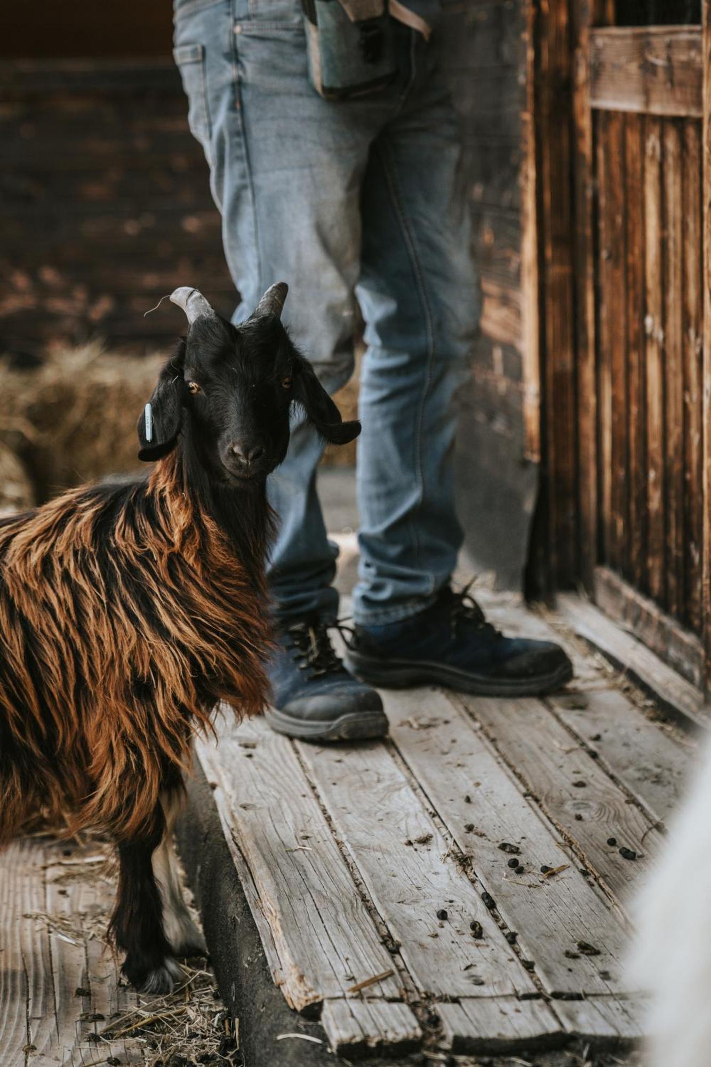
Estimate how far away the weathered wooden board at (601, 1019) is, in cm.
217.4
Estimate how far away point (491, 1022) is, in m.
2.150
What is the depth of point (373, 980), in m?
2.271
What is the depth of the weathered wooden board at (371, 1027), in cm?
214.5
